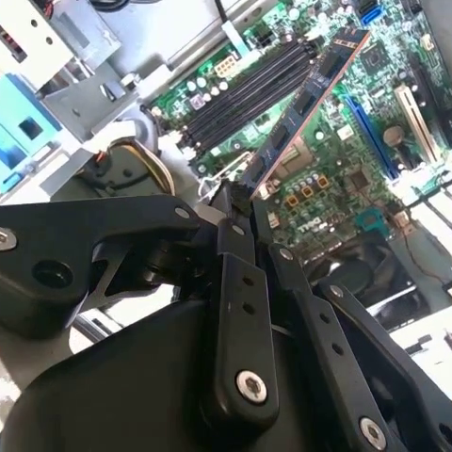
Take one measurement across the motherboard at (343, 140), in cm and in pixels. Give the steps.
Physical span ≈ 24.5 cm
Endpoints: (252, 25), (407, 222)
Apparent span = √((407 - 252)² + (222 - 25)²) = 251 px
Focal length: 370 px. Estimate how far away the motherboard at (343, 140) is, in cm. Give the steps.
Depth = focal length × physical span / apparent span = 370 × 24.5 / 251 = 36.1 cm
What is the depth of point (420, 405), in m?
0.081
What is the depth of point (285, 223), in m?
0.414
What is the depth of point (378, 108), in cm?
35.3
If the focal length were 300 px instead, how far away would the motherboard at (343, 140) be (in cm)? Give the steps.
Depth = focal length × physical span / apparent span = 300 × 24.5 / 251 = 29.3 cm
